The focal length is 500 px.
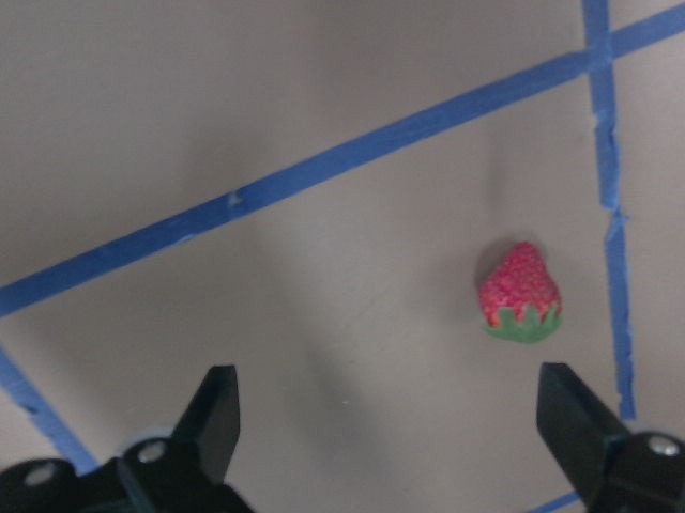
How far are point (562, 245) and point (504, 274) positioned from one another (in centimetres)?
3.7

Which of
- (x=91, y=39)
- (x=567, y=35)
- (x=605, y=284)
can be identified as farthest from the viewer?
(x=605, y=284)

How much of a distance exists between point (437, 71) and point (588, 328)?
14.1 centimetres

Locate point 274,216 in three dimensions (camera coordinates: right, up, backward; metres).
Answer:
(-0.027, 0.014, -0.176)

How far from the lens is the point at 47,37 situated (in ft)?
0.461

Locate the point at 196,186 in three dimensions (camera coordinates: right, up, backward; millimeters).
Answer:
(-51, 23, -166)

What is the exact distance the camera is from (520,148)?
0.611 feet

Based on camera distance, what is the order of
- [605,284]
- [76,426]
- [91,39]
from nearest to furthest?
[91,39], [76,426], [605,284]

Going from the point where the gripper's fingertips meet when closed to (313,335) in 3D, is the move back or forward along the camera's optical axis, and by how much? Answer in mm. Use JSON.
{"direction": "forward", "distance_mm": 40}

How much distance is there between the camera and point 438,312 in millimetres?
209

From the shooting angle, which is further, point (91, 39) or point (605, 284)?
point (605, 284)

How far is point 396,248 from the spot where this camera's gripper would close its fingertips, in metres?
0.053

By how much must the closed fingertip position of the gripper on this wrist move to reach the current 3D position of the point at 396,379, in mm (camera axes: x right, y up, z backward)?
(9, -16, -59)

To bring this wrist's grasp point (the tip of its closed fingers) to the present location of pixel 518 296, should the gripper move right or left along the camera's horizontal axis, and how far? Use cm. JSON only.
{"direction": "right", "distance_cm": 5.1}

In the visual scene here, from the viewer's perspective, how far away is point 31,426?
189 millimetres

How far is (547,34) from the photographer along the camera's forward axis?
171mm

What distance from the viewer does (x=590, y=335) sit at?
0.234 metres

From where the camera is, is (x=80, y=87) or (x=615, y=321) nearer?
(x=80, y=87)

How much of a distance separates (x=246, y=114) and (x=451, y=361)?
135mm

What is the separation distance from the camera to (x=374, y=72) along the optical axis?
163mm

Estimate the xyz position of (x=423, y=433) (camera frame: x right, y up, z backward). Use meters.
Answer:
(0.034, -0.084, -0.236)

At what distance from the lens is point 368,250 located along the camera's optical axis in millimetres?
189

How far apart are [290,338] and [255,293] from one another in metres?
0.025

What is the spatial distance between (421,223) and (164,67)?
0.334 ft

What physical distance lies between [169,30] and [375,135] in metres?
0.071

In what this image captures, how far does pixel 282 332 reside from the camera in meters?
0.196
